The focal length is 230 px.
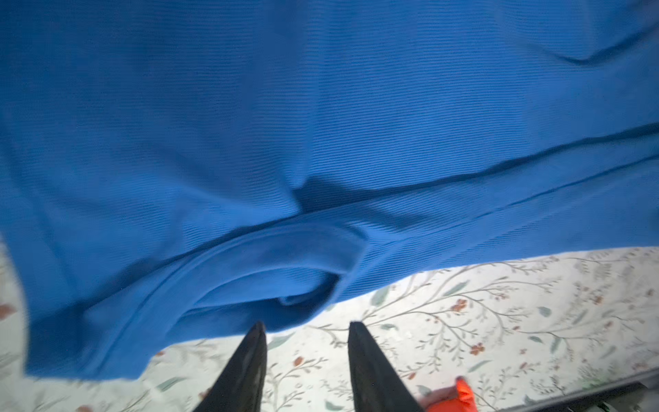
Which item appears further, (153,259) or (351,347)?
(153,259)

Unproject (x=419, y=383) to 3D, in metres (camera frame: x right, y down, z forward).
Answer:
(0.121, 0.188, 0.257)

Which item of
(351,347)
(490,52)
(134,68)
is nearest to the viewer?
(351,347)

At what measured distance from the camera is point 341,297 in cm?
17.8

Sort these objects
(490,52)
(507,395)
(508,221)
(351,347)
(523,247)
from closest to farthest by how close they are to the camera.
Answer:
(351,347)
(490,52)
(508,221)
(523,247)
(507,395)

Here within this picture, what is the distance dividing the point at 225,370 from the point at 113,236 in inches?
5.04

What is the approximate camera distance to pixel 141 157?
13.3 centimetres

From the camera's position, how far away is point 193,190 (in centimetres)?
13.8

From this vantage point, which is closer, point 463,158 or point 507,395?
point 463,158

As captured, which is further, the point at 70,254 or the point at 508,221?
the point at 508,221

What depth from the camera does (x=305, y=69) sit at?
129 mm

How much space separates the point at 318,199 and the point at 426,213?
3.12 inches

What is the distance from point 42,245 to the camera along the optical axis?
140mm

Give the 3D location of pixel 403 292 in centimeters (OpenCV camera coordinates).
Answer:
(8.4, 7.5, 20.9)

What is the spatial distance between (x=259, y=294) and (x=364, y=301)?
0.097 m

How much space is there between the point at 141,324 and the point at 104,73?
0.138 metres

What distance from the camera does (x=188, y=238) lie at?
0.490 ft

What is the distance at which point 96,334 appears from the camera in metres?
0.143

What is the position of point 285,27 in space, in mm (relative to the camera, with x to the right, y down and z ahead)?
(-14, -88, 122)

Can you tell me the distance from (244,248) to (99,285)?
9.9 centimetres

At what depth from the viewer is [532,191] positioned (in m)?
0.177

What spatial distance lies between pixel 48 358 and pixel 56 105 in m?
0.137

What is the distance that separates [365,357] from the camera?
7.3cm
